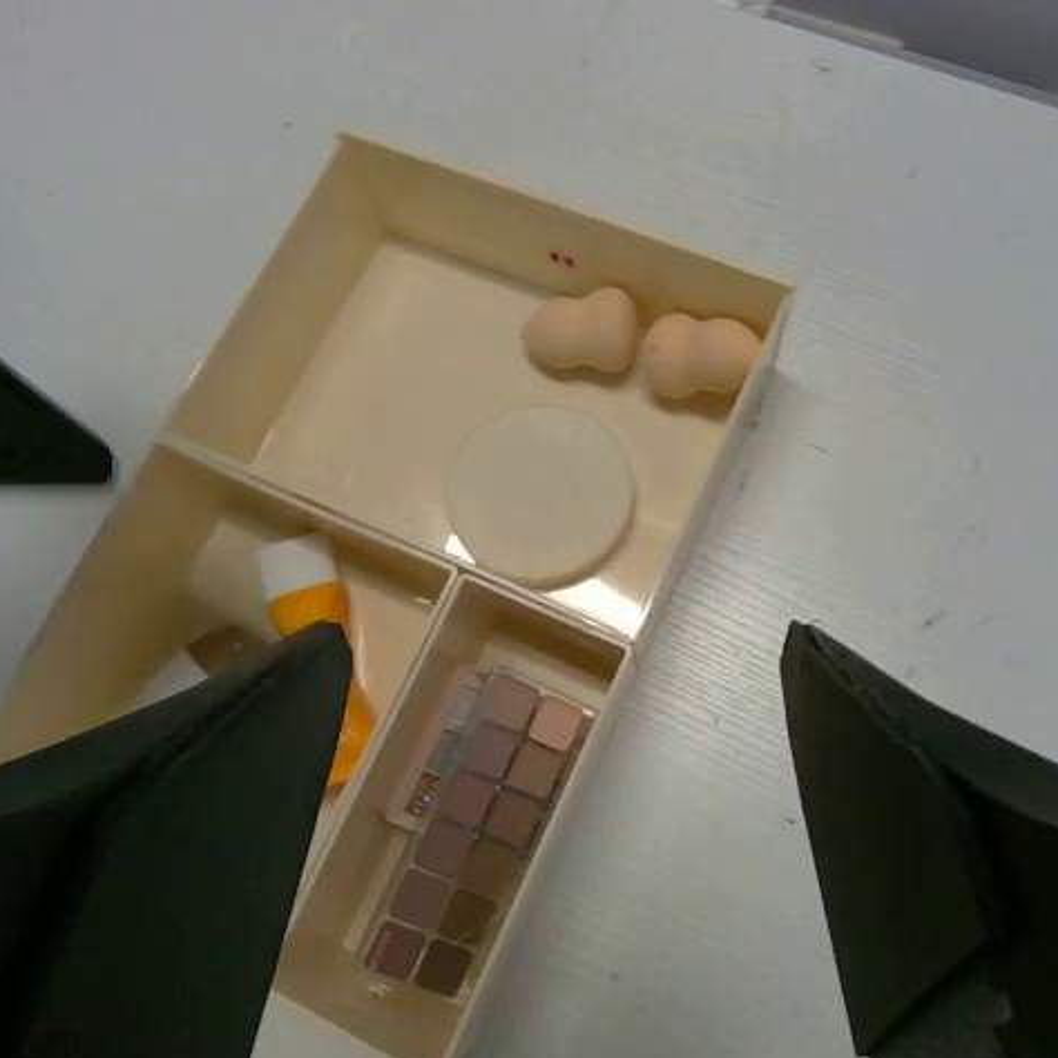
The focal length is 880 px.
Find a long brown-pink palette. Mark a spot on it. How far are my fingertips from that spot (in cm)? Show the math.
Where the fingertips would meet: pixel (563, 646), depth ≈ 14.9 cm
Long brown-pink palette: pixel (507, 742), depth ≈ 35.9 cm
Ahead = object depth − fingertip depth = 35.9 − 14.9 = 21.0 cm
Right of the fingertips ≈ -3.2 cm
Down from the fingertips ≈ 6.3 cm
Straight-line distance = √(ahead² + right² + down²) = √(21.0² + (-3.2)² + 6.3²) = 22.2 cm
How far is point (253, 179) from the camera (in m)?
0.490
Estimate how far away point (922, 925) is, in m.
0.090
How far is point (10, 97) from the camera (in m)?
0.523
